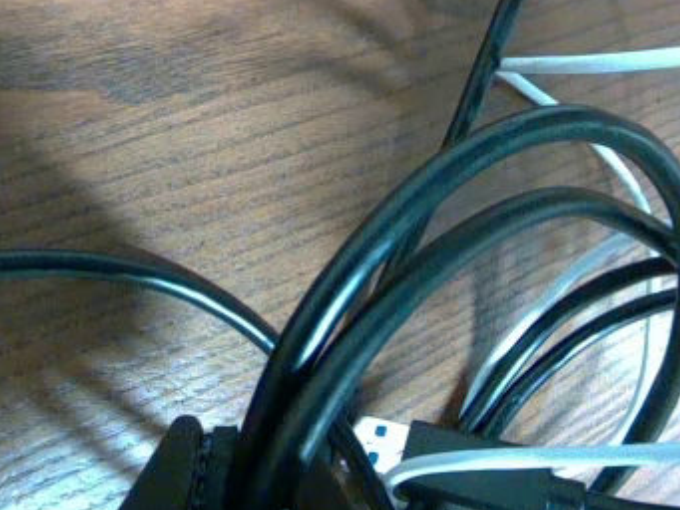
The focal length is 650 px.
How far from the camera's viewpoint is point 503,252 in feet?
0.569

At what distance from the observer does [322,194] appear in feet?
0.462

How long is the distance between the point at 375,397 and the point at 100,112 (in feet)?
0.283

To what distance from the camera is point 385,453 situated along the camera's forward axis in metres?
0.131

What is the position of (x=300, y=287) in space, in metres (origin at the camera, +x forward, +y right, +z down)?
(0.138, -0.009, 0.007)

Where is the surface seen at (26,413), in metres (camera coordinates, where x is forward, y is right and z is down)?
(0.106, -0.054, 0.028)

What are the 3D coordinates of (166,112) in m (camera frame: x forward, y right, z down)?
(0.120, -0.033, -0.027)

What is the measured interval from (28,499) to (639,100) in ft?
0.636

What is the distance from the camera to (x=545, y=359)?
16.6cm

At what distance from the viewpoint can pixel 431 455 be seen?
0.129 metres

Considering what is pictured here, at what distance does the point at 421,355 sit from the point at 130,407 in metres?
0.071

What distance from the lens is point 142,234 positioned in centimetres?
11.7

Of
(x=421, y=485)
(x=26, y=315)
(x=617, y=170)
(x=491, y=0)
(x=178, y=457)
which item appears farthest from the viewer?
(x=617, y=170)

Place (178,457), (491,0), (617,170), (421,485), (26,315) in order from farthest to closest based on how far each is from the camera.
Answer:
(617,170) > (491,0) > (421,485) > (26,315) > (178,457)

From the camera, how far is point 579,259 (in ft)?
0.624

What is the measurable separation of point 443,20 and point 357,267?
10.7 cm

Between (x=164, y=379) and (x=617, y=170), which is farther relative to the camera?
(x=617, y=170)

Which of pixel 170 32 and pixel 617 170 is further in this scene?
pixel 617 170

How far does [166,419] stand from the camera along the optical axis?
0.397 feet

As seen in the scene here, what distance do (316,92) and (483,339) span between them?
0.075 meters

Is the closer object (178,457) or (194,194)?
(178,457)

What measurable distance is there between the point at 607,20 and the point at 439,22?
65 millimetres

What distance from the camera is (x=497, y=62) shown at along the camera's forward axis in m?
0.170
